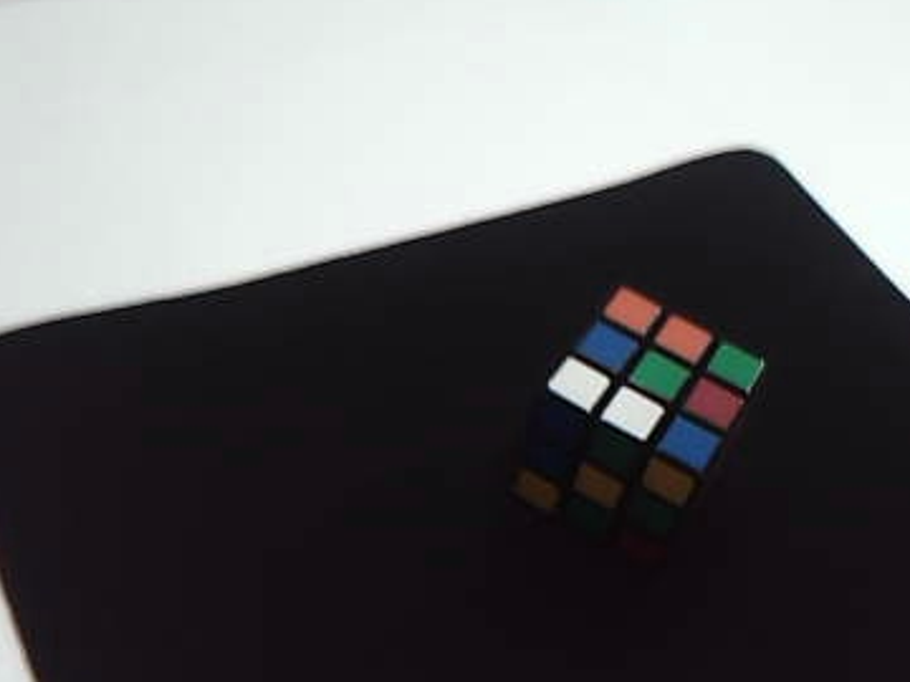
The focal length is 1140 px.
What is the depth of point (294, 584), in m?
0.357
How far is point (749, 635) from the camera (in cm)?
37.6
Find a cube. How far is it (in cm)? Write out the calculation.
Location: (638, 410)
Endpoints: (576, 529), (688, 317)
Apparent span = sqrt((688 - 576)^2 + (529 - 317)^2) = 240 px
Real span: about 8.1 cm
Distance = focal length * real span / apparent span = 1140 * 8.1 / 240 = 38.5 cm
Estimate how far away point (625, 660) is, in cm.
36.2
